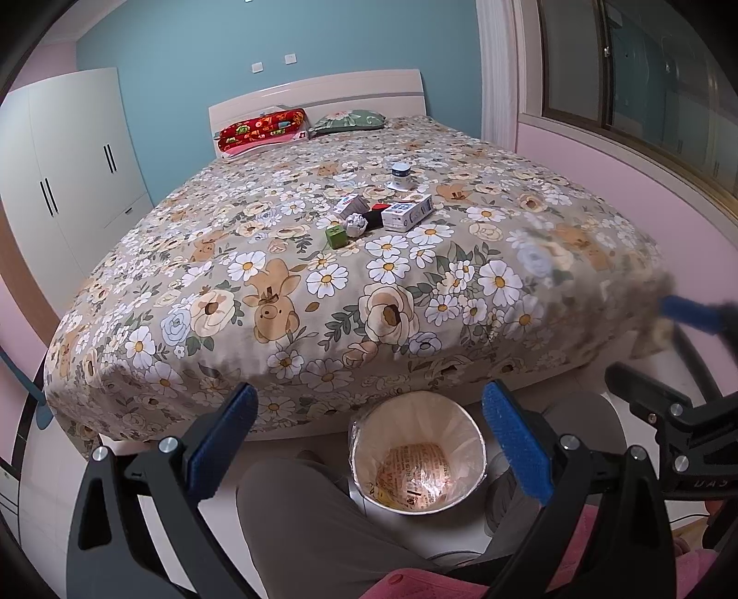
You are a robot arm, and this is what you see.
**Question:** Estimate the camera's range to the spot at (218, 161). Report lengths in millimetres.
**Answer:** about 1692 millimetres

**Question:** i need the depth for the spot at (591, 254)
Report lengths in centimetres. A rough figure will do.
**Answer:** about 43 centimetres

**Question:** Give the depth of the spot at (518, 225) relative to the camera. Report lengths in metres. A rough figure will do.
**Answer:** about 0.48 metres

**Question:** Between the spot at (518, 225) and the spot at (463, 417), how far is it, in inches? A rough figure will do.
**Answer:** about 15 inches

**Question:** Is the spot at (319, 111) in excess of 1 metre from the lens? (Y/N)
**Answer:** Y

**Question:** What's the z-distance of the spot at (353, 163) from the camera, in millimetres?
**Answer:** about 957 millimetres

